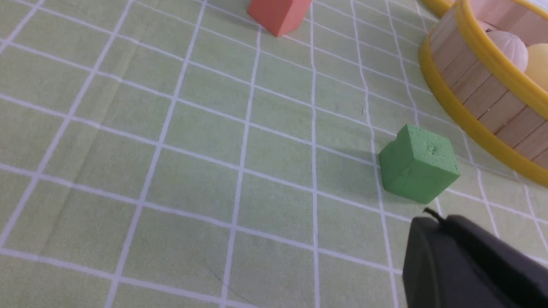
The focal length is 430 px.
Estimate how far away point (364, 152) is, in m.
0.30
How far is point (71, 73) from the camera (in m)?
0.24
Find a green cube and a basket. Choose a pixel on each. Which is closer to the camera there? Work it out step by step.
Green cube: at (418, 163), depth ≈ 26.9 cm
Basket: at (482, 92), depth ≈ 36.4 cm
Depths: 26.9 < 36.4
Answer: green cube
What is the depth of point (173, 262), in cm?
19.7
